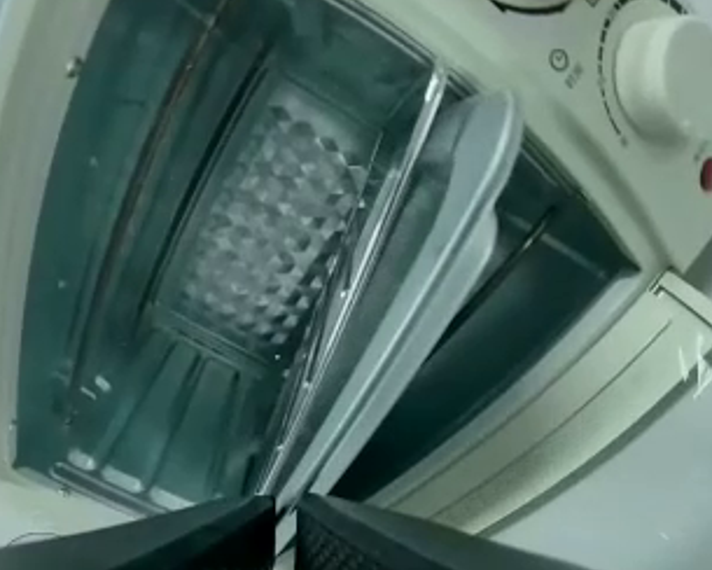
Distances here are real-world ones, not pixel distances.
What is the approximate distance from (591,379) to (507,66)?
4.53 inches

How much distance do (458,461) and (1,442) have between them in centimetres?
27.1

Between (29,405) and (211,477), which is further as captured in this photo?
(211,477)

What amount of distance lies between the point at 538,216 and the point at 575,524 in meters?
0.14

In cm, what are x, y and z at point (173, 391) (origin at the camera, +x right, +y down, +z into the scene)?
(-17.6, 10.3, 30.1)

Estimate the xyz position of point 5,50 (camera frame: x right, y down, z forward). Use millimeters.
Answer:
(-98, -75, 63)

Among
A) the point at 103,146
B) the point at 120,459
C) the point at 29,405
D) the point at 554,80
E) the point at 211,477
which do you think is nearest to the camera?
the point at 554,80

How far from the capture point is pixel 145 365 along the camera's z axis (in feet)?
0.99

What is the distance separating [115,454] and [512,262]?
0.30 metres

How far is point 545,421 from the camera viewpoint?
136 millimetres

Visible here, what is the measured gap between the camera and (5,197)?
0.278ft

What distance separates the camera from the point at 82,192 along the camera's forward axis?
0.12 meters

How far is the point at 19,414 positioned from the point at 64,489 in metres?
0.07

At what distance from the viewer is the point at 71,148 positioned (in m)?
0.10

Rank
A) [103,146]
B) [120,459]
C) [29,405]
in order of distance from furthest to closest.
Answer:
[120,459]
[29,405]
[103,146]

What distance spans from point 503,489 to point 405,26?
172mm

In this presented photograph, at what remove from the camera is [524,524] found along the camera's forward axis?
0.14 m

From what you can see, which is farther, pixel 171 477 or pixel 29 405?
pixel 171 477

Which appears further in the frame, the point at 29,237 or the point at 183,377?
the point at 183,377

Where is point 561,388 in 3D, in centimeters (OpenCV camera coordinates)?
(8.6, 4.1, 13.6)

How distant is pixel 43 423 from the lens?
17.7 centimetres

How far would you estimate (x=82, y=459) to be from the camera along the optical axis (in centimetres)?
19.1

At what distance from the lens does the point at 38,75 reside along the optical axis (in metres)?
0.07
